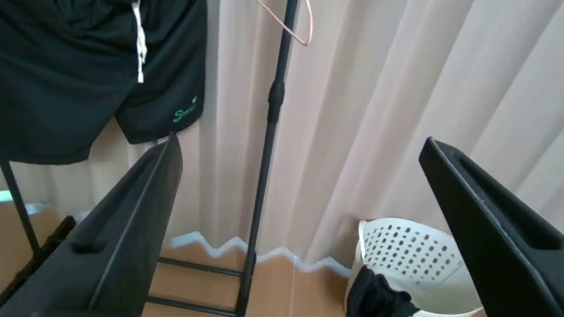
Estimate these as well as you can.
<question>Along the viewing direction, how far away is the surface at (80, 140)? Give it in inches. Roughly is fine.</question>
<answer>Approx. 29 inches.</answer>
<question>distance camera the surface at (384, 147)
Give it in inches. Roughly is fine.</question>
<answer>Approx. 40 inches.</answer>
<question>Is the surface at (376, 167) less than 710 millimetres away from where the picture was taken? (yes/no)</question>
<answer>No.</answer>
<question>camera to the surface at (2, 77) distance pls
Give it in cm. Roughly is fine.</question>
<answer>Approx. 57 centimetres.</answer>
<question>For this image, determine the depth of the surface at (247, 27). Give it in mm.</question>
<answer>Approx. 852 millimetres.</answer>
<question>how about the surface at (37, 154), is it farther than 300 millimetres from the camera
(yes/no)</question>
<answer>Yes.</answer>
